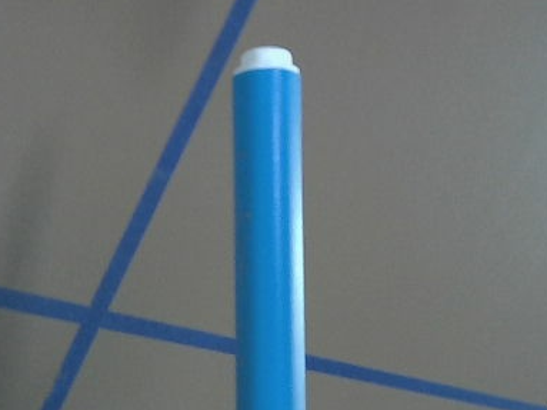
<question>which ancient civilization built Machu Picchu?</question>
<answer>The Inca</answer>
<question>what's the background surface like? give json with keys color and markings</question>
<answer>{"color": "greyish beige", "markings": "crossing blue lines"}</answer>
<question>Work out which of point x=477, y=215 and point x=360, y=147 is closer to the camera.</question>
<answer>point x=360, y=147</answer>
<question>Under 26 in from the camera, point x=77, y=220? True or false?</question>
<answer>true</answer>
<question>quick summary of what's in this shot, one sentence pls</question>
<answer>A blue cylinder with a white end, like a marker or pen, is in front of a greyish-beige surface with crossing blue lines.</answer>
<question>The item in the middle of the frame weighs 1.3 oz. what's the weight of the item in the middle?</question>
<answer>It weighs 1.3 oz.</answer>
<question>hey which is further back, the blue pen at x=269, y=286 or point x=2, y=292</question>
<answer>point x=2, y=292</answer>
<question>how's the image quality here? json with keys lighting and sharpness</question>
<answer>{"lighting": "dim", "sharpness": "slightly soft"}</answer>
